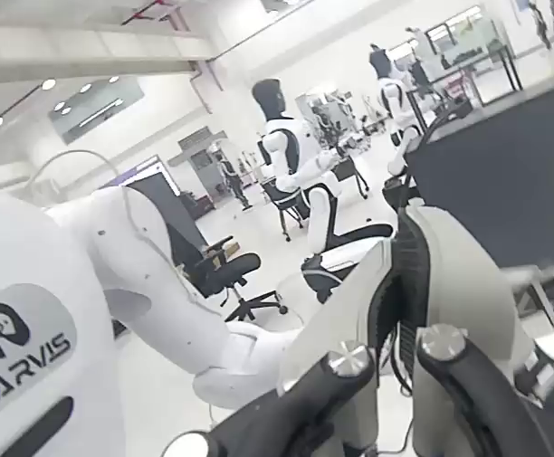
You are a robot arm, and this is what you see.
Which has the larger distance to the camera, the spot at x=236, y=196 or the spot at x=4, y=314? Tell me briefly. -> The spot at x=236, y=196 is the farther one.
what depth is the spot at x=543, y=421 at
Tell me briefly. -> About 0.07 meters.
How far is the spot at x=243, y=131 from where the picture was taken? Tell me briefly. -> 6.60 meters, roughly.
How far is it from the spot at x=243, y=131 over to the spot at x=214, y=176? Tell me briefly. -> It's about 0.84 meters.
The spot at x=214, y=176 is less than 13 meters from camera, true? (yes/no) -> yes
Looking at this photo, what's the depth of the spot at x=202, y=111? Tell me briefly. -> Its depth is about 6.64 meters.
